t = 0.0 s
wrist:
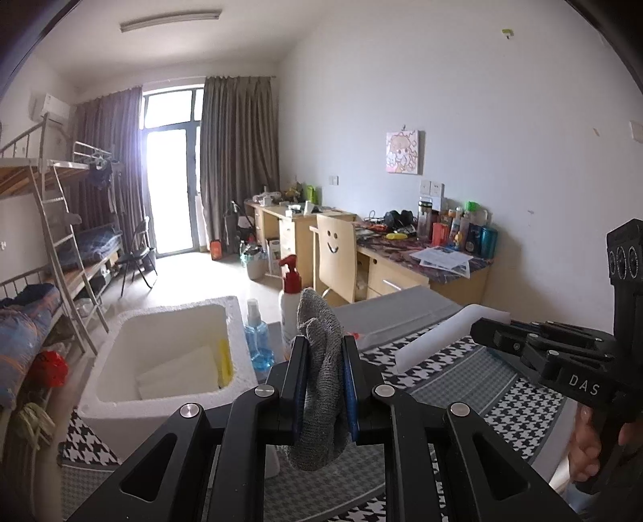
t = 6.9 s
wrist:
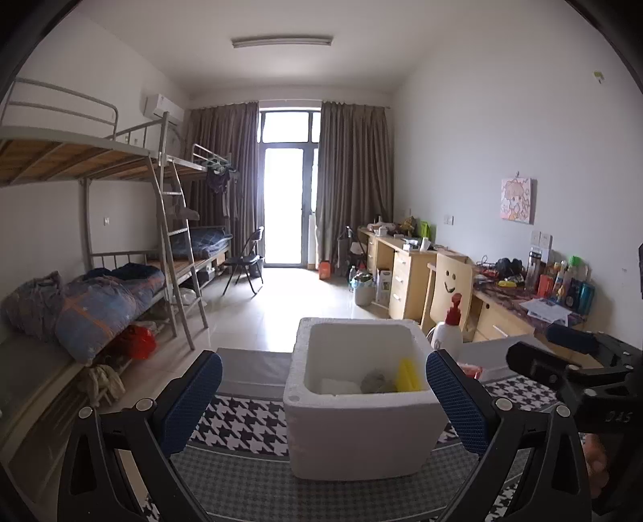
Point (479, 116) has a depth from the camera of 137 cm.
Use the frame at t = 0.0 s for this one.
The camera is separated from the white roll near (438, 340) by 16 cm.
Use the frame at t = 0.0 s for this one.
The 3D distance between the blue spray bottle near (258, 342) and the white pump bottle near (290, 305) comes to 9 cm.
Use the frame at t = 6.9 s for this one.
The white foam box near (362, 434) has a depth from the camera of 20 cm.
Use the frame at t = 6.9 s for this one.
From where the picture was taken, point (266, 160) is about 345 cm away.
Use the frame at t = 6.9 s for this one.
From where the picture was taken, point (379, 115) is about 320 cm away.
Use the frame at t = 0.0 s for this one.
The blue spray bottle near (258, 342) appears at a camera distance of 37 cm.
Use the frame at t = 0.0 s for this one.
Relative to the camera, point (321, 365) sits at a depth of 11 cm.
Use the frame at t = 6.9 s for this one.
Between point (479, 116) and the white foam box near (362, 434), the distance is 223 cm.
